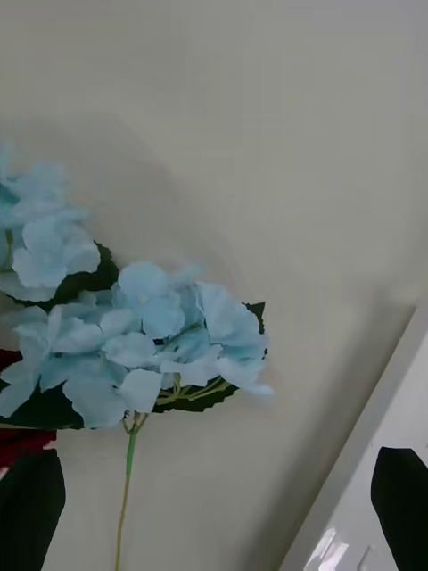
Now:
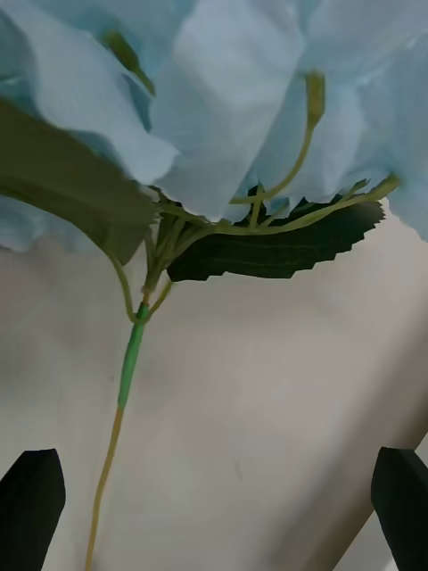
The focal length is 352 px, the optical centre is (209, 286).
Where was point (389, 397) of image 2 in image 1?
[305, 458]
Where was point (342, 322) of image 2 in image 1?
[265, 413]
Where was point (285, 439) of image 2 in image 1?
[237, 489]
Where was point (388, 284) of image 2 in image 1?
[292, 387]
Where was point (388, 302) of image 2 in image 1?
[294, 399]
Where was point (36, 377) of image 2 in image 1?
[83, 457]
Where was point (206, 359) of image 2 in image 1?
[181, 441]
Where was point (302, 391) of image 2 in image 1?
[244, 457]
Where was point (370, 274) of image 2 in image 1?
[279, 382]
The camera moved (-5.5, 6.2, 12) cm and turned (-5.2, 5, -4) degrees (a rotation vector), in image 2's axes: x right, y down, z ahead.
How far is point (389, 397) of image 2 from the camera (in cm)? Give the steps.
In image 1: (305, 458)
Lens distortion: small
Corrected for the turn = (305, 458) rotated by (5.2, -5, 4) degrees = (259, 422)
Parallax in x = 259 − 389 = -130 px
Pixels from centre = 259 − 209 = 50 px
Depth = (focal length × move right − pixels from centre × move ahead) / parallax = (352 × (-5.5) − 50 × 12) / (-130) = (-1936 − 600) / (-130) = -2536 / (-130) = 19.5 cm
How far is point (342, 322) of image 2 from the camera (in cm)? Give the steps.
In image 1: (265, 413)
Lens distortion: small
Corrected for the turn = (265, 413) rotated by (5.2, -5, 4) degrees = (225, 379)
Parallax in x = 225 − 342 = -117 px
Pixels from centre = 225 − 209 = 16 px
Depth = (focal length × move right − pixels from centre × move ahead) / parallax = (352 × (-5.5) − 16 × 12) / (-117) = (-1936 − 192) / (-117) = -2128 / (-117) = 18.2 cm
